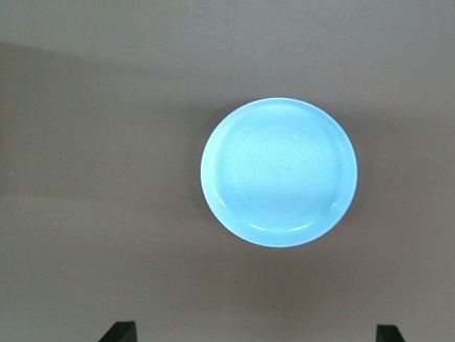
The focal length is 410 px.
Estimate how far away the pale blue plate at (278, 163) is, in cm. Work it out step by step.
Actual size ≈ 18.7 cm
Edge pixels: (201, 172), (356, 172)
Size in pixels = 356 - 201 = 155 px
Depth = focal length * actual size / size in pixels = 410 * 18.7 / 155 = 49.5 cm
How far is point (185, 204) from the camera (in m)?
0.52
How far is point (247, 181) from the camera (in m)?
0.50
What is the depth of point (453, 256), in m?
0.54
